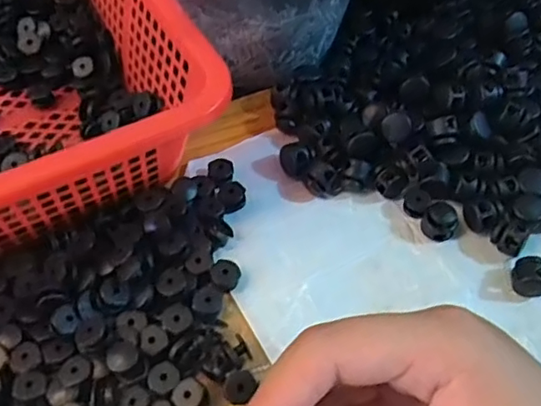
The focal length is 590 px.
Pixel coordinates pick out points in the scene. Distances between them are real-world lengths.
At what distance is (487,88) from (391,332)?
192 mm

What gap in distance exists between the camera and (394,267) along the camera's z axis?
288 millimetres

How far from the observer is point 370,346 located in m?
0.169

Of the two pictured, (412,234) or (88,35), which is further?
(88,35)

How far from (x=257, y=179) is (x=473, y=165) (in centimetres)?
11.3

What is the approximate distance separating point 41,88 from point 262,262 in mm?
164

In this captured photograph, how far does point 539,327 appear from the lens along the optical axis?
0.268m

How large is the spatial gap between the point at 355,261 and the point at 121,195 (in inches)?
4.69

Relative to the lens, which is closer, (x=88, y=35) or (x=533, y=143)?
(x=533, y=143)

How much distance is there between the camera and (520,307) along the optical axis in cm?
27.2

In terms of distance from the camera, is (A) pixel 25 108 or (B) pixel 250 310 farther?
(A) pixel 25 108

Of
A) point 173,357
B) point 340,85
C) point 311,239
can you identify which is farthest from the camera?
point 340,85

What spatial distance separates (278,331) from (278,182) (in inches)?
3.28

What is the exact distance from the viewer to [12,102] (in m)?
0.347

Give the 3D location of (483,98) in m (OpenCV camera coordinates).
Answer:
(0.114, -0.055, 0.310)

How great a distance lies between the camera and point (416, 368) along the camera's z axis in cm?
16.9

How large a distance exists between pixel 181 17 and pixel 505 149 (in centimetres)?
17.9

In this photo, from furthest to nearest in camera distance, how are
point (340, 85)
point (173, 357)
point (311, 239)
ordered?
point (340, 85), point (311, 239), point (173, 357)

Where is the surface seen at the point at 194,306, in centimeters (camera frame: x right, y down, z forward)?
(-3.4, 4.6, 26.5)

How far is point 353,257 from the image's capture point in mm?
290

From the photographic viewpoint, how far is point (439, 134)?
30.0 centimetres

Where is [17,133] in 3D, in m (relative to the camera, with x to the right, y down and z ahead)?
(-0.140, -0.039, 0.334)

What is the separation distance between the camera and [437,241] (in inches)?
11.51
